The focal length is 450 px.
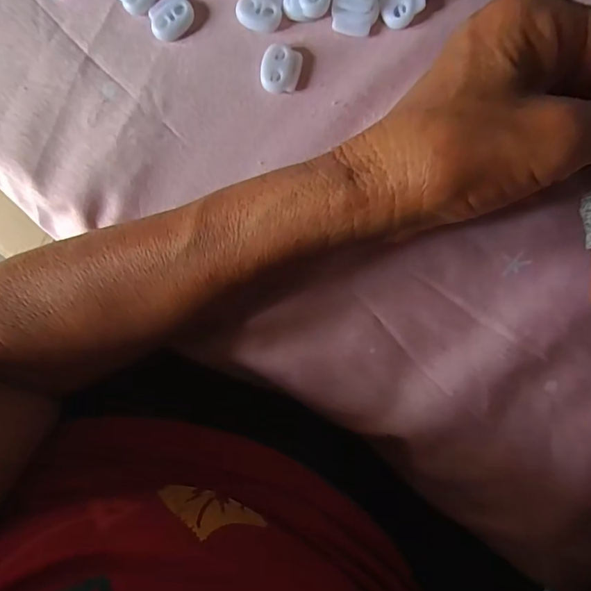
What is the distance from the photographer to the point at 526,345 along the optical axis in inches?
9.31

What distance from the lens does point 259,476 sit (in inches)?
8.23

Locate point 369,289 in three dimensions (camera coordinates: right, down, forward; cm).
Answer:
(3.7, -0.2, 24.0)

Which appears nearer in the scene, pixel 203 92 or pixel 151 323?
pixel 151 323

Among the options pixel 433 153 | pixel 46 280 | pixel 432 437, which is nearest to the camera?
pixel 433 153

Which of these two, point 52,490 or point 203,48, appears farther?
point 203,48

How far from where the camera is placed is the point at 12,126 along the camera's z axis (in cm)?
23.8

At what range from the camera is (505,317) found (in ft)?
0.783

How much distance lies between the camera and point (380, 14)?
23.8 centimetres

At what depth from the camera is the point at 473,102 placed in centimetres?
16.4

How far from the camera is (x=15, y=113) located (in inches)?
9.39

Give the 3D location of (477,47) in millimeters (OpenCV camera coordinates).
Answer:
(60, -83, 173)

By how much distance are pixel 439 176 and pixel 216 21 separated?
15.3 centimetres

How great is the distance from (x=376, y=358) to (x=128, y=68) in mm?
197

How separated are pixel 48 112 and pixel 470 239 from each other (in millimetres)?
228

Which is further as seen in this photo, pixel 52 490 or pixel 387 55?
pixel 387 55

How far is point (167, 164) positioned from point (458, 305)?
0.166m

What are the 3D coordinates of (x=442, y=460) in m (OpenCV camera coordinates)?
(0.074, 0.085, 0.233)

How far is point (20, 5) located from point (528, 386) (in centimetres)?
32.7

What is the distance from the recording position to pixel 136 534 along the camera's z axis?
14.2cm

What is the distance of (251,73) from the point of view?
0.241m

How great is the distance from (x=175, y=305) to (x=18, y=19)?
0.181 m

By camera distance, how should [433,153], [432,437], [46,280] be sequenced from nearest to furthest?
[433,153], [46,280], [432,437]
